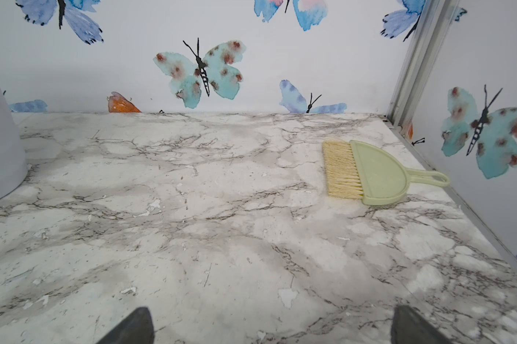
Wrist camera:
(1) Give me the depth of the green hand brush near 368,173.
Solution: about 0.315 metres
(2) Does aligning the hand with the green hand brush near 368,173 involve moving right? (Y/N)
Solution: Y
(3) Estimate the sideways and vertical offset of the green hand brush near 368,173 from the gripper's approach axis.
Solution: 0.129 metres right and 0.044 metres down
